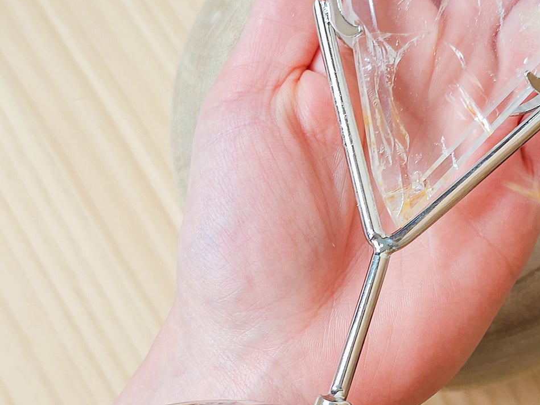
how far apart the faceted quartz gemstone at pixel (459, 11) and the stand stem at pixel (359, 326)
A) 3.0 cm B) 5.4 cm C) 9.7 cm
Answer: C
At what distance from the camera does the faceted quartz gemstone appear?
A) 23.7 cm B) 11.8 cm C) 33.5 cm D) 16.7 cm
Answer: C
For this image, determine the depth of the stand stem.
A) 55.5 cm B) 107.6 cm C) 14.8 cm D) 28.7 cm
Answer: D
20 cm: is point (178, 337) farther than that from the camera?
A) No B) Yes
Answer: B
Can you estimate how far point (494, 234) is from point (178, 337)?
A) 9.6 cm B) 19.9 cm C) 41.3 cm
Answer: A
